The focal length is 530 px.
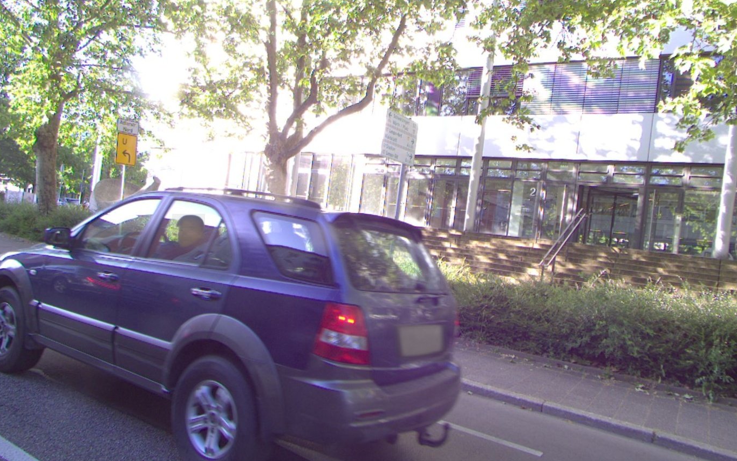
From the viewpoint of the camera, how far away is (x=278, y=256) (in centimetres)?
320

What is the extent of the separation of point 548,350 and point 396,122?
425cm

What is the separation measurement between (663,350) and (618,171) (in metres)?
19.0

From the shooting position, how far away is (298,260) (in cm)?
320

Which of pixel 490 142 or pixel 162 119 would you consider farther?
pixel 490 142

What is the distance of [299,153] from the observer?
12.1m

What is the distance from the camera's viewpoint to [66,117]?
18909 millimetres

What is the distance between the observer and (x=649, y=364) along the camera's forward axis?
7155mm

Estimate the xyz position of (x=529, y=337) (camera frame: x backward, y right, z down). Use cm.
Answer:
(-823, 252, 162)

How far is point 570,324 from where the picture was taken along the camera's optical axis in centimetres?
789

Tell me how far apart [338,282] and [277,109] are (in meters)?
9.52

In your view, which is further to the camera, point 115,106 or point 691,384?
point 115,106

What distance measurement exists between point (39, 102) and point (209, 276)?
16.0 meters

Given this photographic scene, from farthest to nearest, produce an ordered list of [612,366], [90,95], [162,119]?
[162,119] > [90,95] > [612,366]

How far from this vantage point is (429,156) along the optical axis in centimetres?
2390

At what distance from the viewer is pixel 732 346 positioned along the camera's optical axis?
6.60 m

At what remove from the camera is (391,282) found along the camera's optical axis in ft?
10.0

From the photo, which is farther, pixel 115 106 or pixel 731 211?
pixel 115 106

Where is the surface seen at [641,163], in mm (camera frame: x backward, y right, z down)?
(-19152, 9951, -2328)

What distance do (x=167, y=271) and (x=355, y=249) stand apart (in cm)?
139

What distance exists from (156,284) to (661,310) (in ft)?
23.1

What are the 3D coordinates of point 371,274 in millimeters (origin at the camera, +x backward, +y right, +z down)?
(-2982, 18, 237)

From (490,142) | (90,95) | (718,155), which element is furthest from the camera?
(490,142)
